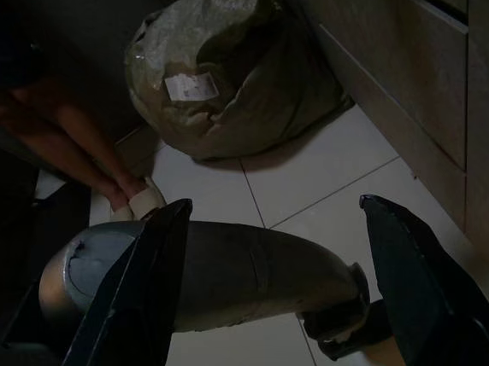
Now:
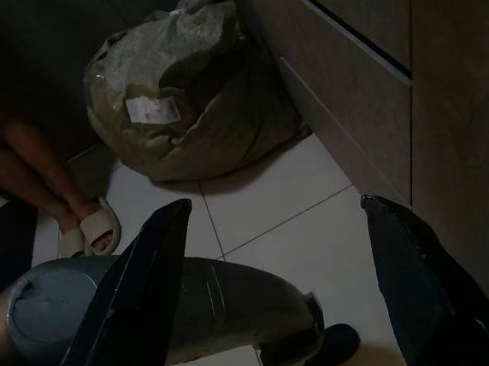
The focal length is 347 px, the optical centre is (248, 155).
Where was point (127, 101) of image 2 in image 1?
[166, 79]
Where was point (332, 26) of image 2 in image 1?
out of view
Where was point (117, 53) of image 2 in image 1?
[155, 32]
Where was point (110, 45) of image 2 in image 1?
[148, 25]
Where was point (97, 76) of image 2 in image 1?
[137, 57]
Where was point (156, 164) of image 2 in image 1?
[197, 141]
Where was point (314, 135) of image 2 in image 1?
[356, 106]
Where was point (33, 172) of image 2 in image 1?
[84, 154]
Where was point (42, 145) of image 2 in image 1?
[90, 128]
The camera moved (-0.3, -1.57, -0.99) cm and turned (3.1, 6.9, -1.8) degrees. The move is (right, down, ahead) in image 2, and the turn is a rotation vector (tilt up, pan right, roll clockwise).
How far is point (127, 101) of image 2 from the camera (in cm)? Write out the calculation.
In image 1: (166, 79)
Lens distortion: small
Without the rotation = (166, 79) rotated by (-3.1, -6.9, 1.8) degrees = (124, 93)
Disparity in y = 93 − 101 = -8 px, too small to triangulate
Depth ≈ 81.0 cm
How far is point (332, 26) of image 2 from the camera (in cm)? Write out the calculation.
In image 1: out of view, so can't triangulate
Depth ≈ 42.3 cm
